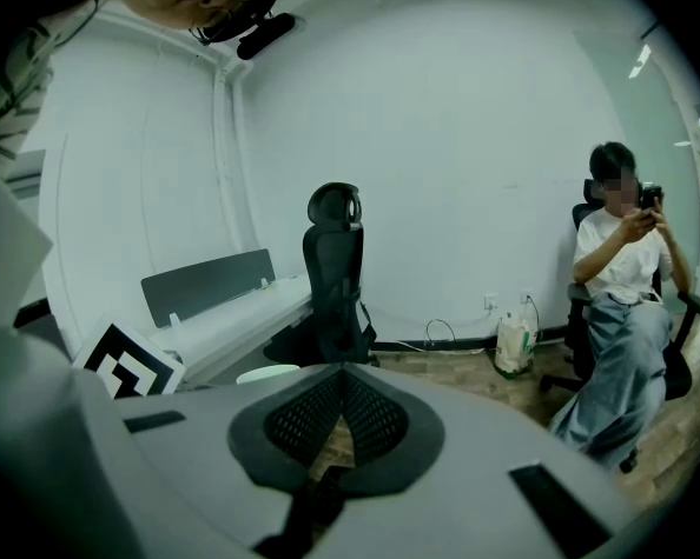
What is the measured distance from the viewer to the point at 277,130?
1.07 meters

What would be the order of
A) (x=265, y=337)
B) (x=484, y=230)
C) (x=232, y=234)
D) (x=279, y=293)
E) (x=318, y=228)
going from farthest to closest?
1. (x=232, y=234)
2. (x=484, y=230)
3. (x=279, y=293)
4. (x=318, y=228)
5. (x=265, y=337)

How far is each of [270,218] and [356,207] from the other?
876mm

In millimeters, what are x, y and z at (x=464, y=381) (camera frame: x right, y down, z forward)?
(685, 610, 874)

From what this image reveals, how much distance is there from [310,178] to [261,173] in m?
0.46

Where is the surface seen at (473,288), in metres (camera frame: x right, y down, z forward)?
(0.779, 0.060, 1.004)

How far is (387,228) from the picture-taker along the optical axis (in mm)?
1079

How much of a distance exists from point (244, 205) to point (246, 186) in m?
0.15

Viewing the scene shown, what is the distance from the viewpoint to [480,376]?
34.22 inches

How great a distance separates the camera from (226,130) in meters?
0.96

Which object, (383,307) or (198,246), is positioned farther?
(383,307)

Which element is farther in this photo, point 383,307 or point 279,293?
point 383,307

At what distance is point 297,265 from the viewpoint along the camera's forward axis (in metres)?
1.33

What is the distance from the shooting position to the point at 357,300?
0.83 m

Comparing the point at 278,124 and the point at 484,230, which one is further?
the point at 278,124

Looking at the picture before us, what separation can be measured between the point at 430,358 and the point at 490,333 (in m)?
0.46

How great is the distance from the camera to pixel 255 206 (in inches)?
47.04

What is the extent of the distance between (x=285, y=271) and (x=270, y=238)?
28.9 cm

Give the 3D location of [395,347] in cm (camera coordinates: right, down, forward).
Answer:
(35.3, 53.1, 131.7)

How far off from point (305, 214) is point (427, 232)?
2.694 ft

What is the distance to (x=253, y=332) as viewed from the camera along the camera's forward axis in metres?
0.45

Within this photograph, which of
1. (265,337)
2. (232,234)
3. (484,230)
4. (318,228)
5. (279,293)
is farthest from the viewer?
(232,234)

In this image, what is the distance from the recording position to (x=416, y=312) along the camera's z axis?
3.853 ft
